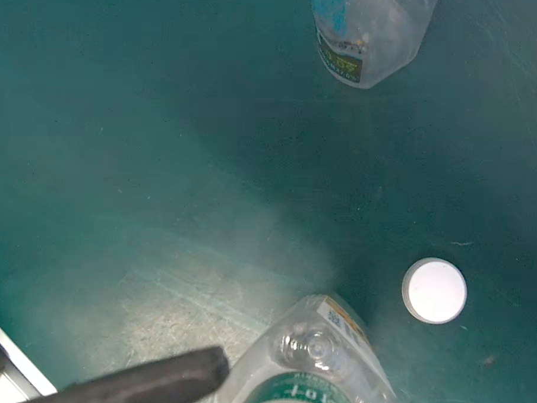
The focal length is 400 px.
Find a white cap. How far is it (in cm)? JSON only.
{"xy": [433, 280], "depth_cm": 26.6}
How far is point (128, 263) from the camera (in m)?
0.283
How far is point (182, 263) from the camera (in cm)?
28.2
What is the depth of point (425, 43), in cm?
28.7
